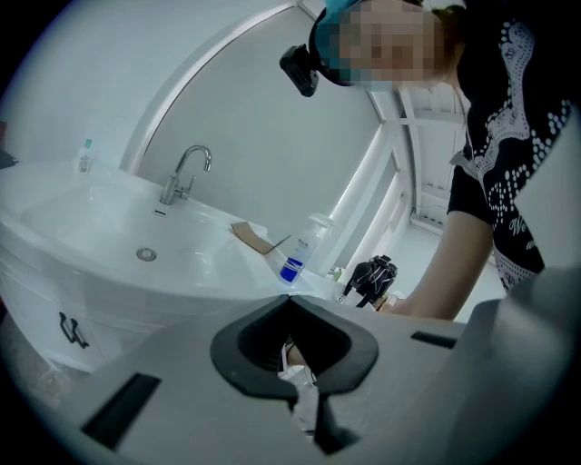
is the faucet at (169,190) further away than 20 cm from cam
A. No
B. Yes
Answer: B
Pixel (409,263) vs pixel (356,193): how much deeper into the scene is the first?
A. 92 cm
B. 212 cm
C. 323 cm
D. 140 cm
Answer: D
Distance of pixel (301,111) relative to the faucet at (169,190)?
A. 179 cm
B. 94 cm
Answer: B
